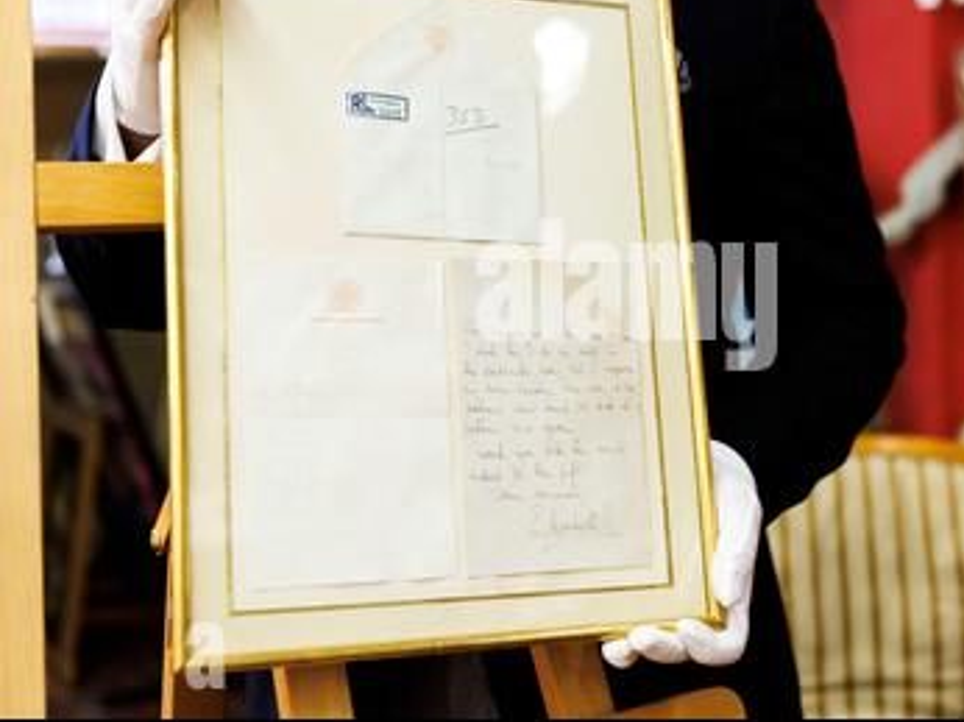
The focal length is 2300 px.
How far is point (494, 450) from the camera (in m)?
1.619
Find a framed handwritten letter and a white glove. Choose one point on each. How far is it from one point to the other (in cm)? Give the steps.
Framed handwritten letter: at (427, 299), depth ≈ 161.3 cm
White glove: at (725, 581), depth ≈ 164.4 cm
Gap in the image plane ≈ 29.1 cm
Depth gap = 164.4 − 161.3 = 3.1 cm
Straight-line distance = √(gap in the image plane² + depth gap²) = √(29.1² + 3.1²) = 29.3 cm
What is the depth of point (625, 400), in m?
1.666
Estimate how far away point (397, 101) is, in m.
1.622
